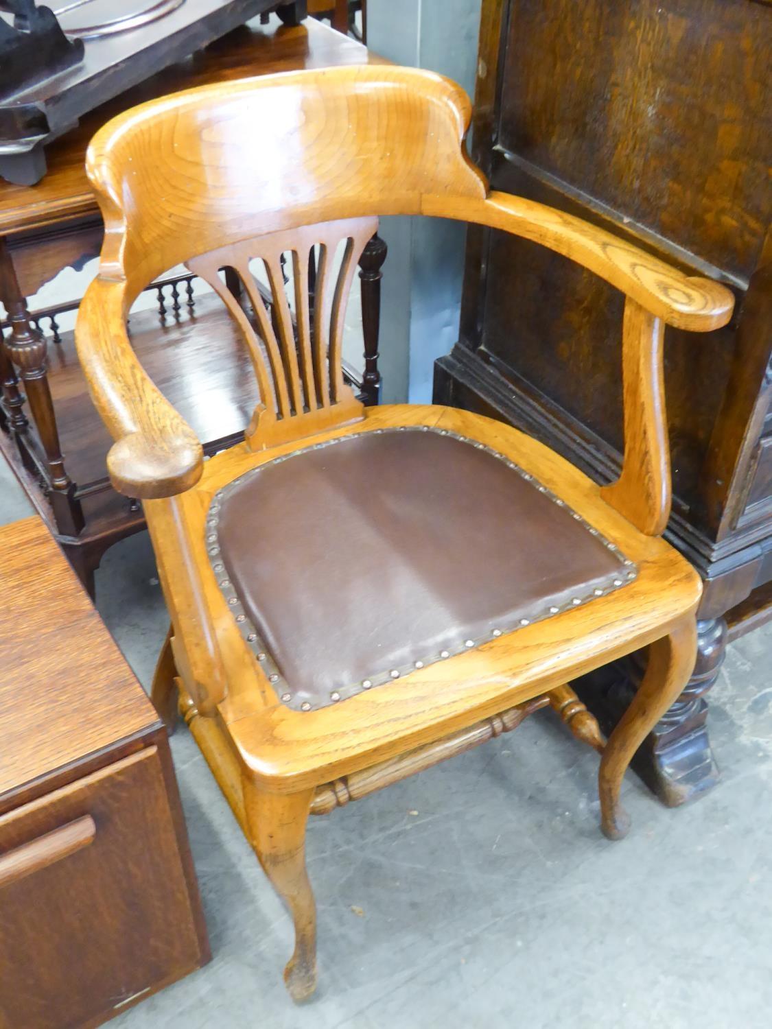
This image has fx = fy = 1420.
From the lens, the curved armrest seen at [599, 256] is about five feet away.
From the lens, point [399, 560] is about five feet away.
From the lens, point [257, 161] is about five feet away.
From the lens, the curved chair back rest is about five feet away.
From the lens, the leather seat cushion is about five feet away.
